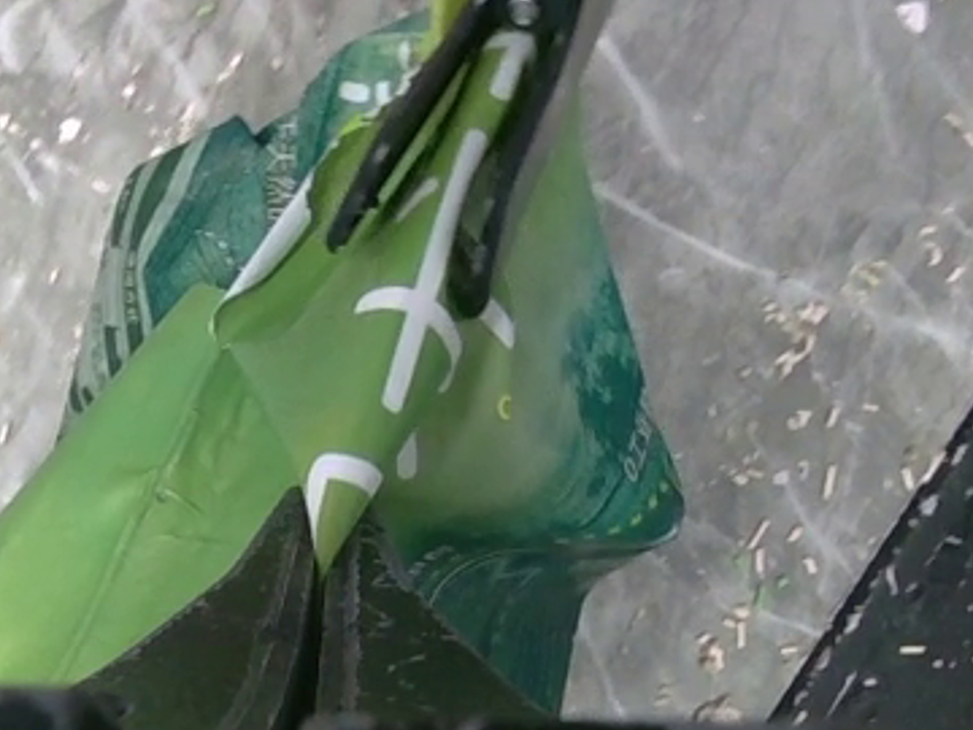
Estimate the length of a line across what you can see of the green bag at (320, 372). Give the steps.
Real size ≈ 12.6 cm
Edge pixels: (104, 263), (656, 543)
Size in the image = √((656 - 104)² + (543 - 263)²) = 619 px
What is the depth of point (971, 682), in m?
0.281
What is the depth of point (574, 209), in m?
0.181
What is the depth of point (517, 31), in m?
0.150
